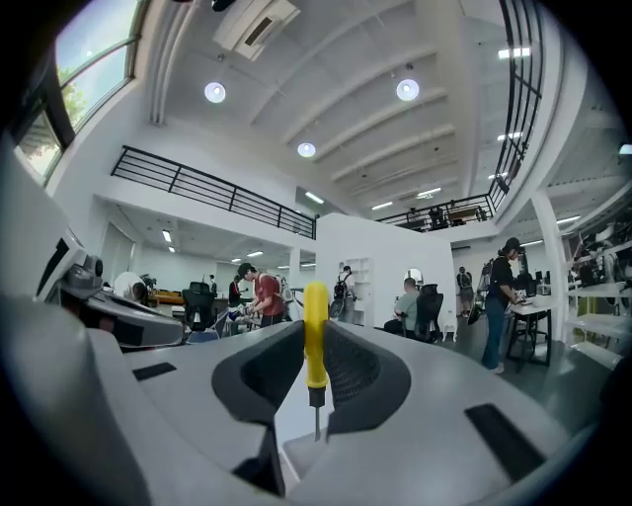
From the lens, the spot at pixel x=197, y=185 is about 2.7 m away.
Straight-line distance, the spot at pixel x=326, y=267 to the spot at pixel x=441, y=172: 6.1 m.
From where the picture was taken, the spot at pixel x=326, y=267 is about 4.4 m away.
The Euclidean distance from the spot at pixel x=360, y=202 to the spot at pixel x=197, y=185 measures 6.9 m.
The actual distance between the spot at pixel x=185, y=194 and the spot at pixel x=276, y=130 is close to 3.4 m.
Of the spot at pixel x=441, y=172 and the spot at pixel x=185, y=194, the shallower in depth is the spot at pixel x=185, y=194.
The spot at pixel x=276, y=130 appears at a camera distance of 4.0 m.
From the viewpoint of this photo, the spot at pixel x=337, y=233 is 4.4 m away.
